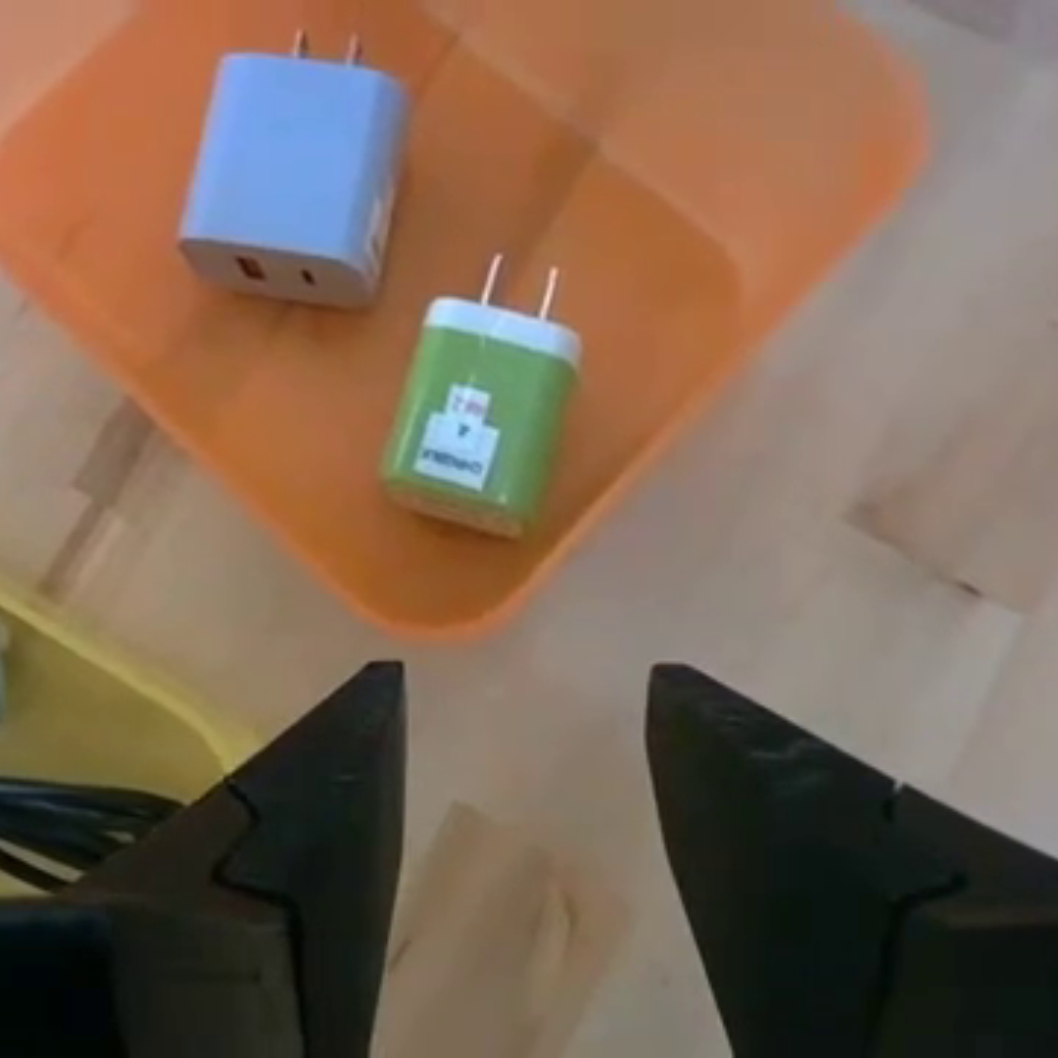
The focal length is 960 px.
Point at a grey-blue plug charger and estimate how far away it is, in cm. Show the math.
Location: (295, 180)
Opposite edges: (199, 150), (396, 182)
Apparent size = √((396 - 199)² + (182 - 150)²) = 200 px
Actual size ≈ 4.2 cm
Depth = focal length × actual size / apparent size = 960 × 4.2 / 200 = 20.2 cm
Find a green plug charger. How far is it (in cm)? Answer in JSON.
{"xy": [483, 418], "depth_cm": 17.9}
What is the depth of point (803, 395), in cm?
21.1
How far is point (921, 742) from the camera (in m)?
0.198
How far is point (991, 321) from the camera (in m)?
0.212
